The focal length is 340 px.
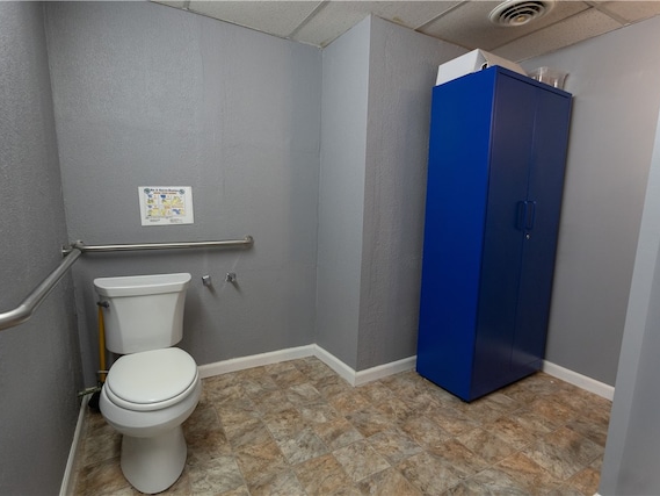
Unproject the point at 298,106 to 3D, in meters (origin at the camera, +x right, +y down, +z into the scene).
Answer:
(-0.21, -0.95, 2.28)

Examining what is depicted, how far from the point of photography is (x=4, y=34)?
102 cm

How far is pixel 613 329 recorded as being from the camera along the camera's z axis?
214 cm

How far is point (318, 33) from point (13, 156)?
177 centimetres

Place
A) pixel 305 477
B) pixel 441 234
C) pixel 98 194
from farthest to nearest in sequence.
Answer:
1. pixel 441 234
2. pixel 98 194
3. pixel 305 477

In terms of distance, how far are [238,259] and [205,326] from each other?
483 mm

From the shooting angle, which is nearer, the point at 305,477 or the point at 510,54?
the point at 305,477

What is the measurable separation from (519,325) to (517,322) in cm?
3

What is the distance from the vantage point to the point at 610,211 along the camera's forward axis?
2120mm

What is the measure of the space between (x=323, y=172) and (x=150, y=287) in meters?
1.34

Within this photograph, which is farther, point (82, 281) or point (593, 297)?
point (593, 297)

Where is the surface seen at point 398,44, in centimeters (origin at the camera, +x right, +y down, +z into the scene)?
(40, -121, 204)

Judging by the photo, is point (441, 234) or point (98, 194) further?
point (441, 234)

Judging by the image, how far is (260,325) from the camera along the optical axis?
7.78 feet

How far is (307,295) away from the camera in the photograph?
253cm

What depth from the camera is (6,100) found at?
0.99 metres

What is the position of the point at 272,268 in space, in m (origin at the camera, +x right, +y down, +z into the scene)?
(-0.41, 0.15, 2.36)

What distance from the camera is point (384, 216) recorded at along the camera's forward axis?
7.06ft

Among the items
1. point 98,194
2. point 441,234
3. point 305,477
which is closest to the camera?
point 305,477

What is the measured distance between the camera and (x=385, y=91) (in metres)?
2.03

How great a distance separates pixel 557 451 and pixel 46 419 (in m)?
2.22

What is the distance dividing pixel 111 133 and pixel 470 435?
2.48 metres

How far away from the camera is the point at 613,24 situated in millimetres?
1989
